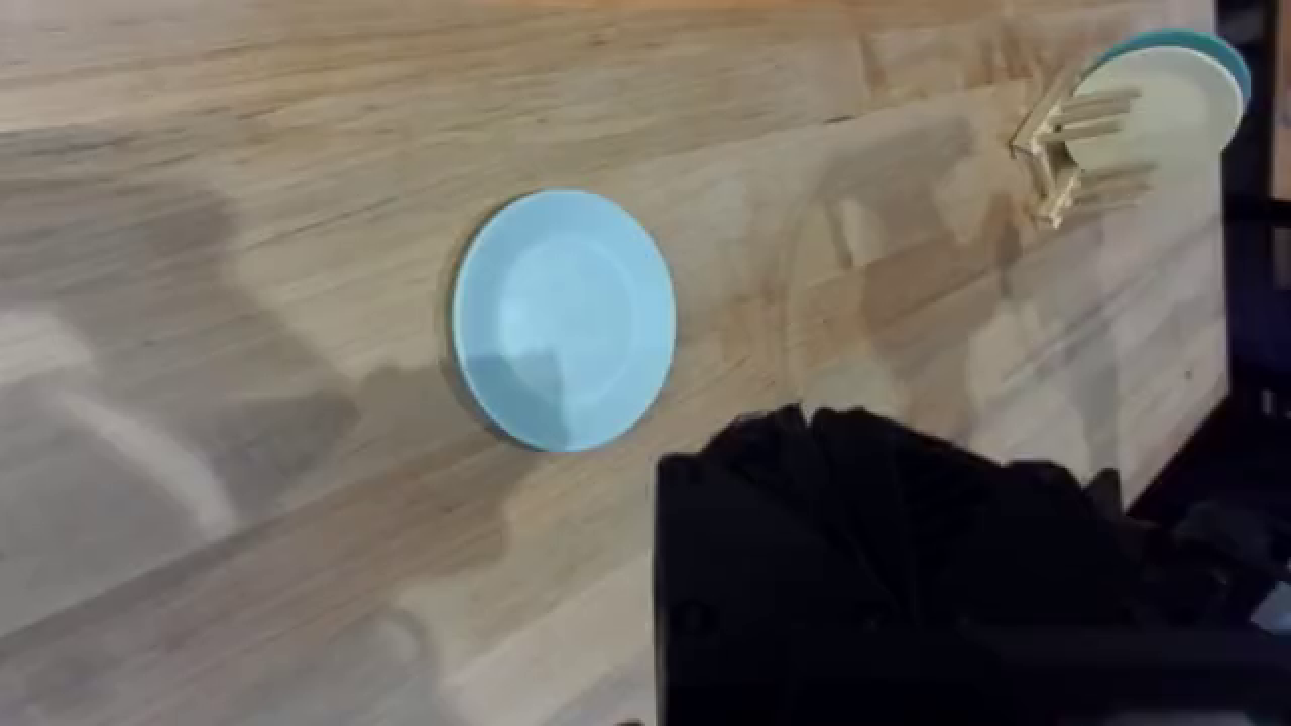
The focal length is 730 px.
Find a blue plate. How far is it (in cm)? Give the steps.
Position in the image: (561, 293)
Opposite edges: (563, 190), (563, 450)
Span in the image = 450 − 190 = 260 px
Real span ≈ 11.4 cm
Depth = focal length × real span / span in the image = 730 × 11.4 / 260 = 32.0 cm
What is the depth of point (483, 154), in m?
0.303
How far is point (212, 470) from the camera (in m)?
0.247
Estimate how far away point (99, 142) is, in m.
0.225
